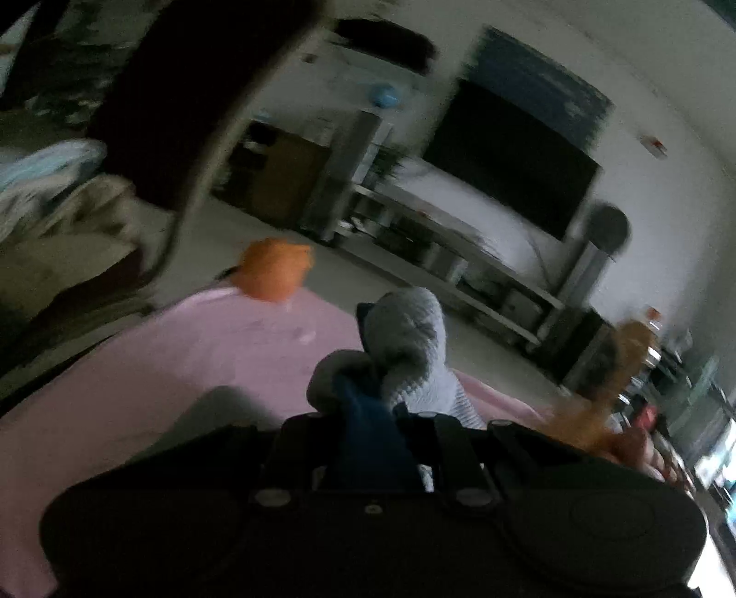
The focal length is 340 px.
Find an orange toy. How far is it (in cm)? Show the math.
Position in the image: (274, 267)
Endpoints: (257, 298), (287, 240)
Size in pixels = √((287 - 257)² + (298 - 240)²) = 65 px
Physical size ≈ 9.1 cm
Distance from the camera = focal length · physical size / size in pixels = 340 · 9.1 / 65 = 47.6 cm
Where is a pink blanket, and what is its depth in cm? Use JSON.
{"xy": [108, 407], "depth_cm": 20.4}
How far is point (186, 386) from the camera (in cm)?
27.4
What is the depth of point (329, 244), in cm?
233.5
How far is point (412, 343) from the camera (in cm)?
12.1
